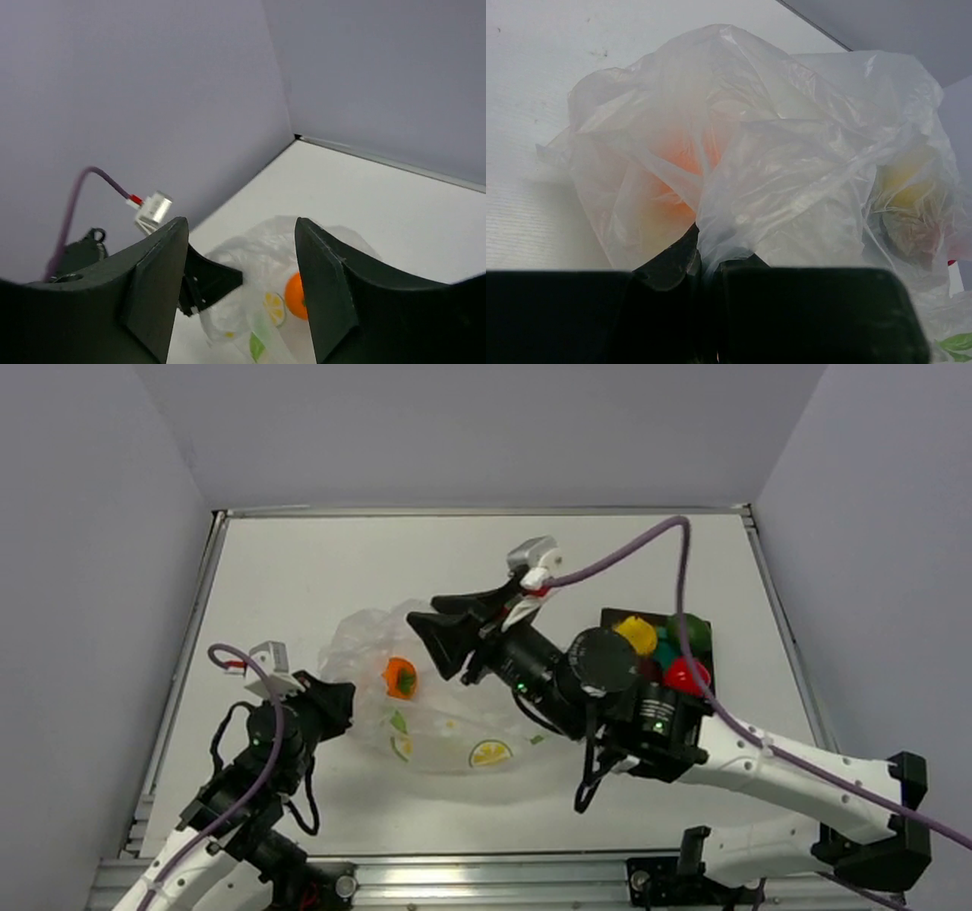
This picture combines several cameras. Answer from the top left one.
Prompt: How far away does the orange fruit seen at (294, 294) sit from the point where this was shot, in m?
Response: Approximately 0.48 meters.

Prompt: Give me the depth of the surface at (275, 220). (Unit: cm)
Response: Approximately 67 centimeters.

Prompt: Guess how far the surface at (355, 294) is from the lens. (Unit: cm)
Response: Approximately 7 centimeters.

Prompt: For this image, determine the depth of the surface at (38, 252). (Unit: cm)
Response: Approximately 62 centimeters.

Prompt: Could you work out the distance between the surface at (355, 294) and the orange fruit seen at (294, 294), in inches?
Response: Approximately 17 inches.

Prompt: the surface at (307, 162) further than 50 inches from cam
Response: No.

